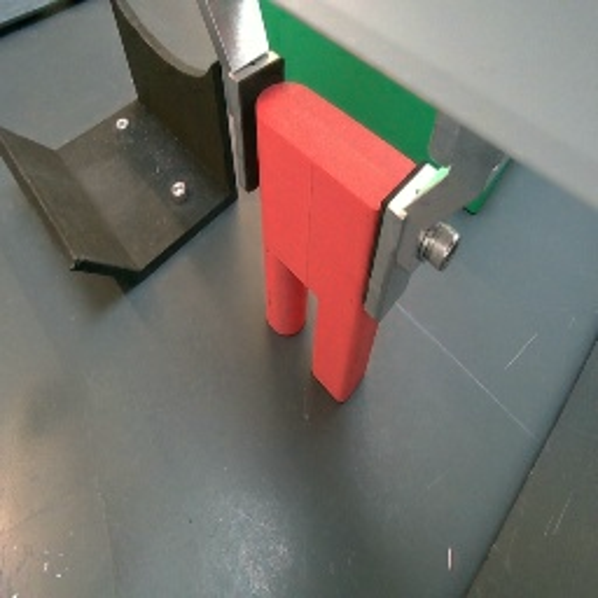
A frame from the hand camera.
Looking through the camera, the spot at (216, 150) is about 23.5 centimetres away.
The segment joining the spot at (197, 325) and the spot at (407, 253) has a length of 13.7 centimetres.
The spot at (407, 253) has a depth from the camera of 11.1 centimetres.
